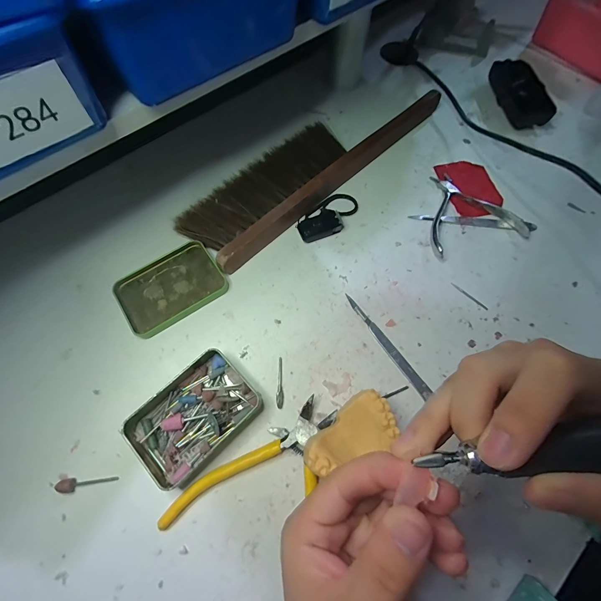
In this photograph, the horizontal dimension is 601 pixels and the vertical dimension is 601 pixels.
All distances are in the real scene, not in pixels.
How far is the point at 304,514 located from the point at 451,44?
655 millimetres

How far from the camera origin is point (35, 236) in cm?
37.0

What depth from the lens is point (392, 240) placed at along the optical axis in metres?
0.34

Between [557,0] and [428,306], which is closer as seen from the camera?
[428,306]

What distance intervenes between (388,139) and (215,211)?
0.23m

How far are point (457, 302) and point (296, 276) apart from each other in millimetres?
165

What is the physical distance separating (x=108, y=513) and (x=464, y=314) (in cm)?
35.1

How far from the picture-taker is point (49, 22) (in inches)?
5.86

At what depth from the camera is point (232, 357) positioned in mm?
284

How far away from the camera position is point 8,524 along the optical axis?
234 millimetres

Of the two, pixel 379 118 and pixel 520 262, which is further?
pixel 379 118

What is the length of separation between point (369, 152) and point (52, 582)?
0.48 metres

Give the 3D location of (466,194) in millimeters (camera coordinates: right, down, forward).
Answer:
(192, -123, 357)

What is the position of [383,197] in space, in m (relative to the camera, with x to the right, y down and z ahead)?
(0.098, -0.121, 0.363)

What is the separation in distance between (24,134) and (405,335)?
309mm

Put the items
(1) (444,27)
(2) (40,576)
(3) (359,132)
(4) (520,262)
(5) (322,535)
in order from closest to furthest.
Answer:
(5) (322,535)
(2) (40,576)
(4) (520,262)
(3) (359,132)
(1) (444,27)

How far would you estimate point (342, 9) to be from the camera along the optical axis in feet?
0.82

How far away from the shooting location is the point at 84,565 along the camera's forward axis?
0.736 feet

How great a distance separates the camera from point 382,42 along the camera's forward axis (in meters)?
0.49

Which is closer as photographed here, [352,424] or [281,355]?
[352,424]

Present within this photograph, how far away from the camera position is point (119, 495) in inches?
9.50

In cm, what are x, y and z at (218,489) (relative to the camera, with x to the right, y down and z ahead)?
(-6.4, 14.9, 24.3)

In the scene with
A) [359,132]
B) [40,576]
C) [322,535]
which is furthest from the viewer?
[359,132]
